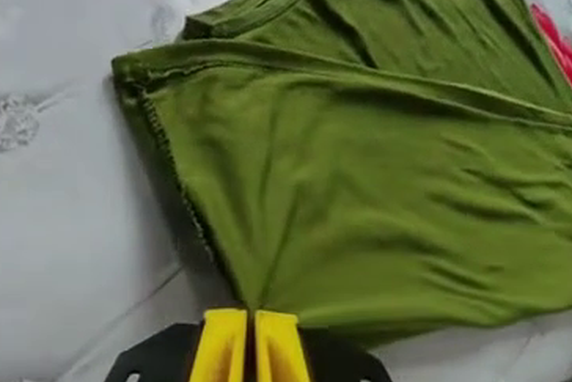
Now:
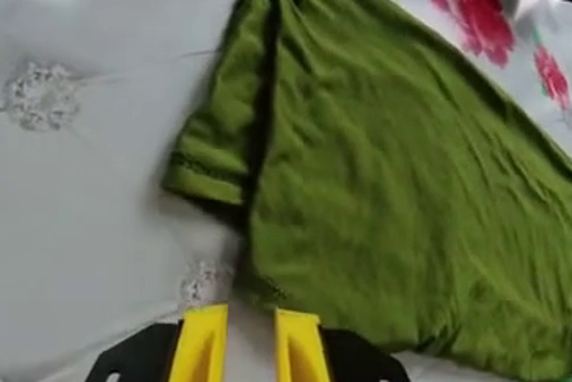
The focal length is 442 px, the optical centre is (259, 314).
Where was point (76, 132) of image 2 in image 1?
out of view
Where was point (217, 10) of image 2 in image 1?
out of view
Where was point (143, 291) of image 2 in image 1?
[127, 28]
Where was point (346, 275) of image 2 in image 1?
[285, 5]
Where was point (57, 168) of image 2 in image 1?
out of view
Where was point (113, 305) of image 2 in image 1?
[106, 39]
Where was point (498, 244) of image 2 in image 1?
out of view
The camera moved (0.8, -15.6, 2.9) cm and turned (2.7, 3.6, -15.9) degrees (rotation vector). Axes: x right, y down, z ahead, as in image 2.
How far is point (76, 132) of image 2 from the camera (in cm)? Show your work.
In image 1: out of view, so can't triangulate
Depth by eye ≈ 17.2 cm
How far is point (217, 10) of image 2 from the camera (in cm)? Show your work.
In image 1: out of view, so can't triangulate
Depth by eye ≈ 20.2 cm
